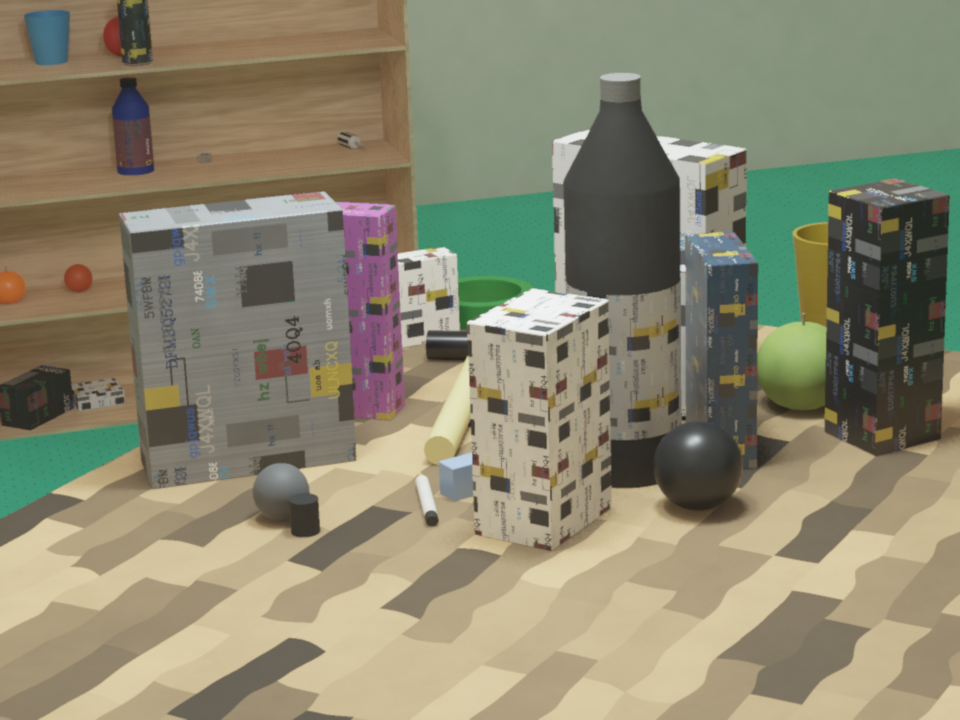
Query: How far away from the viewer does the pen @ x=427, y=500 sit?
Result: Around 164 cm
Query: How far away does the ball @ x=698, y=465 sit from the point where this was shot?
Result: Around 159 cm
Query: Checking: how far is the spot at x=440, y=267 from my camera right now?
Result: Around 201 cm
